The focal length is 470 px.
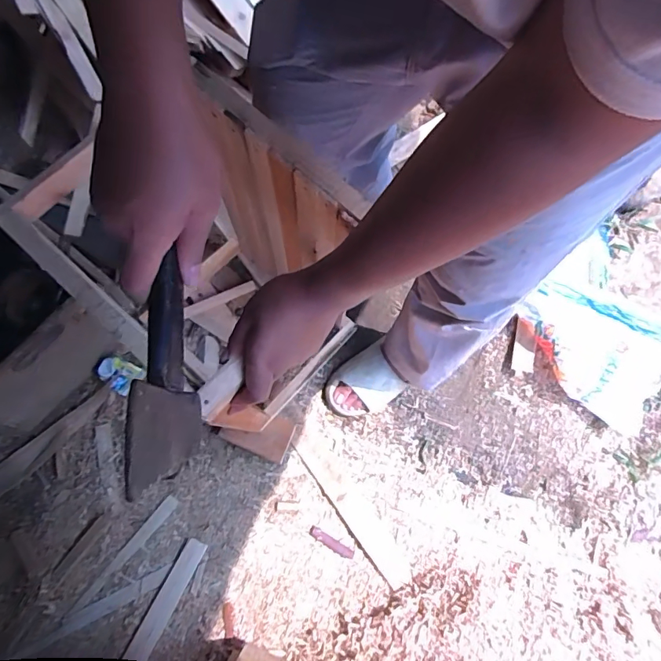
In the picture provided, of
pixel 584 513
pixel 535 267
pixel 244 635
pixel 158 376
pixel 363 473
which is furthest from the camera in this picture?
pixel 584 513

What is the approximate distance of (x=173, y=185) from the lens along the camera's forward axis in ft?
1.030

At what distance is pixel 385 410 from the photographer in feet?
3.572

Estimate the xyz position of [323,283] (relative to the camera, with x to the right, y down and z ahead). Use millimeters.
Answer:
(-7, -42, 412)

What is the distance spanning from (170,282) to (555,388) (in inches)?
43.43

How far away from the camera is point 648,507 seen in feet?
3.919

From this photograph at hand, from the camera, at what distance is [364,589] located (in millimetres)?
925

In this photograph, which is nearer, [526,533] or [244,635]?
[244,635]

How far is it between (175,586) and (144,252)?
0.774 meters

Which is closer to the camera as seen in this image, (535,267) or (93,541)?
(535,267)

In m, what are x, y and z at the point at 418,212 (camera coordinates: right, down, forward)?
(0.067, -0.091, 0.358)

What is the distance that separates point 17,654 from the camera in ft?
2.629

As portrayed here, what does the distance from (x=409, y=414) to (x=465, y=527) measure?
0.281 m

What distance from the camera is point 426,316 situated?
0.772 meters

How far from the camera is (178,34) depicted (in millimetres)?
309

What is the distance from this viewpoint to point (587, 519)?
1.158 metres

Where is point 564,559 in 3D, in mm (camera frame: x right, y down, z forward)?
(549, 538, 1093)

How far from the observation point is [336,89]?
58.6 centimetres

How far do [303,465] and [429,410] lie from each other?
1.099ft

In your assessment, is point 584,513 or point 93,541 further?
point 584,513

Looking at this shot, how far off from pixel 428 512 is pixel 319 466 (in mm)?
273

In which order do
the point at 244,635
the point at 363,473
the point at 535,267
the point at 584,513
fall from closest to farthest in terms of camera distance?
the point at 535,267 < the point at 244,635 < the point at 363,473 < the point at 584,513

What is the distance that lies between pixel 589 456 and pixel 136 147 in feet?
4.238
